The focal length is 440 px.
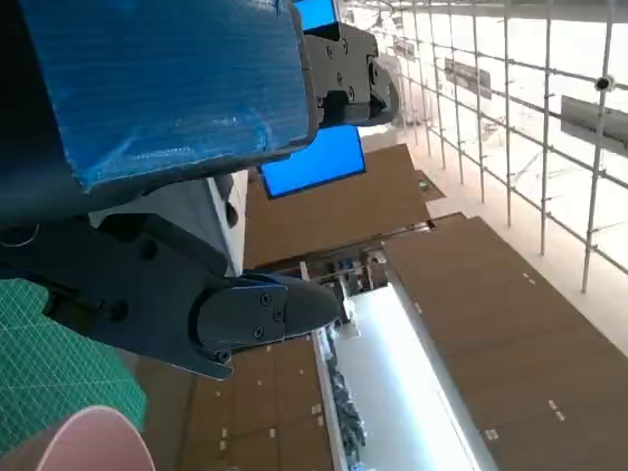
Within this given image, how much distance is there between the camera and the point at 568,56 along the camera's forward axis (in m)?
3.151

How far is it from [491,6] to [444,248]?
2145 millimetres

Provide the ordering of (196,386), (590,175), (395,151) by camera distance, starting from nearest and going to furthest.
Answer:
(196,386)
(590,175)
(395,151)

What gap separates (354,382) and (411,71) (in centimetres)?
373.6

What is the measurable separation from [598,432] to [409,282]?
1.614 m

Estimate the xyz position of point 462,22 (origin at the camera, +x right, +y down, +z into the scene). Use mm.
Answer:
(1458, -2096, 4268)

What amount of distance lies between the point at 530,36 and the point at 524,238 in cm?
171.0

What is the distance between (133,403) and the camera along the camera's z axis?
23.93 inches

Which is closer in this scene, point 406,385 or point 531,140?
point 406,385

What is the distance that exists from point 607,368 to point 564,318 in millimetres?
438

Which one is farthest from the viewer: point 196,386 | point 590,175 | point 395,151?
point 395,151

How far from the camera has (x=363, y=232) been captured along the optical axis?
4.116 metres

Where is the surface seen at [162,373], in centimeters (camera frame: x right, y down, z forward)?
(-84.1, 76.7, 243.5)

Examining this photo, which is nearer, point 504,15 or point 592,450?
point 592,450

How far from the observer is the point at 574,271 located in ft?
11.428

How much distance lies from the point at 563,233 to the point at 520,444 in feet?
7.165

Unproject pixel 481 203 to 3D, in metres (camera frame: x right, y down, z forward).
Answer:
(1.721, -0.328, 4.485)

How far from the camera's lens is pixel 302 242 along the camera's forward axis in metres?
4.130

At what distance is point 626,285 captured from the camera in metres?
3.165

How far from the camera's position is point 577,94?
124.81 inches

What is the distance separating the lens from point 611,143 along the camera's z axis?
2925 millimetres

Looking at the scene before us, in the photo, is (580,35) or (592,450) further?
(580,35)

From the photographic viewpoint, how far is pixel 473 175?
4756 millimetres
